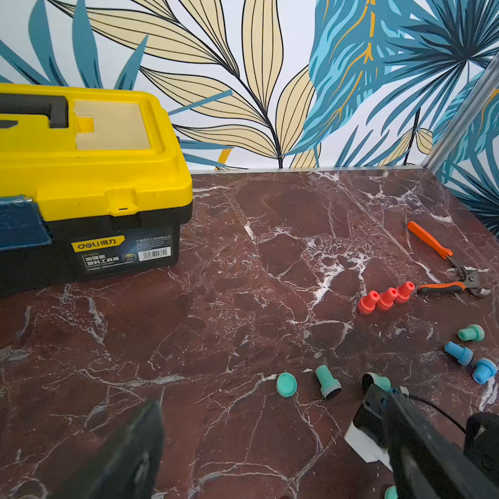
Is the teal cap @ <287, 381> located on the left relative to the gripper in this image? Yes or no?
No.
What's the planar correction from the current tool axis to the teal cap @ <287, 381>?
The gripper should go 1.7 centimetres right and 22.0 centimetres down.
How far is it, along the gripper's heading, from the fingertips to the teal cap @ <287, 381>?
That'd be 18.8 centimetres.
